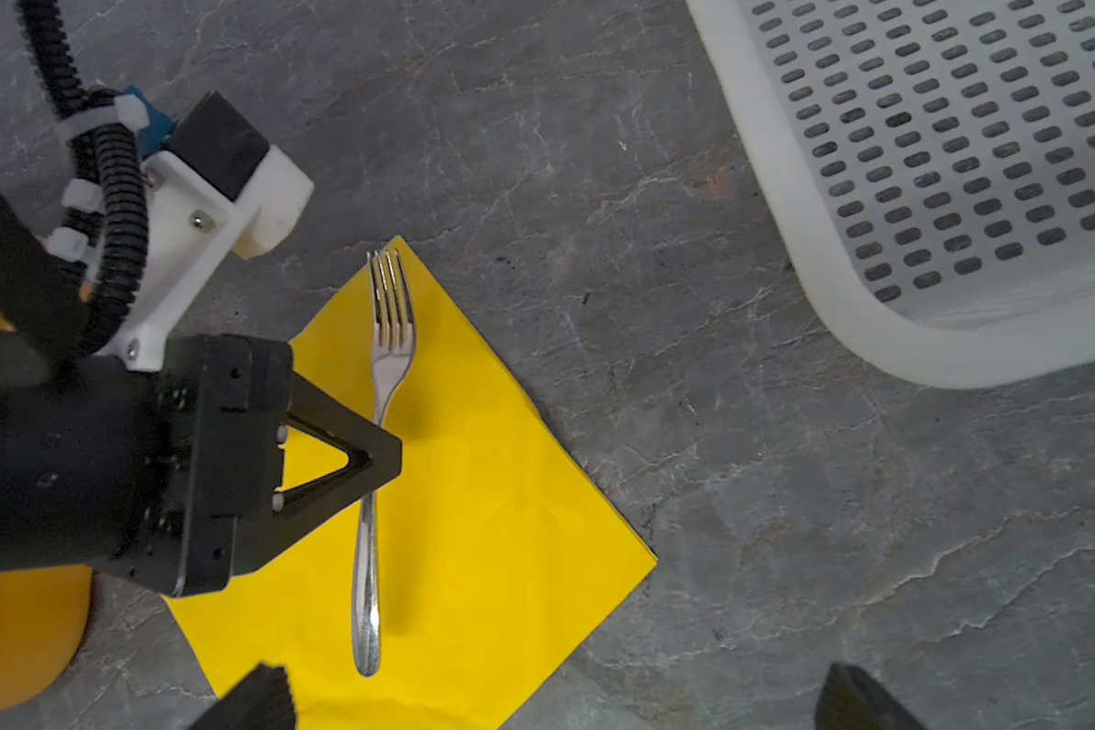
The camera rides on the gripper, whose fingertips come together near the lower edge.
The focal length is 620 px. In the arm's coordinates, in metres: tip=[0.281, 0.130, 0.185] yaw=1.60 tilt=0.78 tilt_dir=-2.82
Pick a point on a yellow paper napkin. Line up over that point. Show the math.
Yellow paper napkin: at (510, 553)
Where the gripper would land: (659, 594)
Error right in the picture ~ -0.063 m
Error up in the picture ~ 0.015 m
Picture right, in the arm's axes = (cos(yaw), sin(yaw)) = (cos(1.60), sin(1.60)) = (-0.029, 1.000)
Picture up, in the arm's axes = (-sin(yaw), cos(yaw)) = (-1.000, -0.029)
Move = error right * picture right + error up * picture up = -0.063 * (-0.029, 1.000) + 0.015 * (-1.000, -0.029) = (-0.013, -0.063) m
Goal = tip + move = (0.281, 0.130) + (-0.013, -0.063) = (0.268, 0.067) m
Length of the move = sqrt((-0.013)**2 + (-0.063)**2) = 0.064 m
Already lined up (within 0.02 m)? 0.064 >= 0.02, so no
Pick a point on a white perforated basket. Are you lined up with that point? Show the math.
White perforated basket: at (1068, 42)
Where the gripper would land: (659, 594)
Error right in the picture ~ 0.180 m
Error up in the picture ~ 0.205 m
Picture right, in the arm's axes = (cos(yaw), sin(yaw)) = (cos(1.60), sin(1.60)) = (-0.029, 1.000)
Picture up, in the arm's axes = (-sin(yaw), cos(yaw)) = (-1.000, -0.029)
Move = error right * picture right + error up * picture up = 0.180 * (-0.029, 1.000) + 0.205 * (-1.000, -0.029) = (-0.210, 0.174) m
Goal = tip + move = (0.281, 0.130) + (-0.210, 0.174) = (0.071, 0.304) m
Length of the move = sqrt((-0.210)**2 + 0.174**2) = 0.273 m
Lined up (within 0.02 m)? 0.273 >= 0.02, so no
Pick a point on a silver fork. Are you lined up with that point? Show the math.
Silver fork: at (393, 307)
Where the gripper would land: (659, 594)
Error right in the picture ~ -0.123 m
Error up in the picture ~ 0.125 m
Picture right, in the arm's axes = (cos(yaw), sin(yaw)) = (cos(1.60), sin(1.60)) = (-0.029, 1.000)
Picture up, in the arm's axes = (-sin(yaw), cos(yaw)) = (-1.000, -0.029)
Move = error right * picture right + error up * picture up = -0.123 * (-0.029, 1.000) + 0.125 * (-1.000, -0.029) = (-0.121, -0.127) m
Goal = tip + move = (0.281, 0.130) + (-0.121, -0.127) = (0.160, 0.003) m
Length of the move = sqrt((-0.121)**2 + (-0.127)**2) = 0.175 m
Lined up (within 0.02 m)? 0.175 >= 0.02, so no
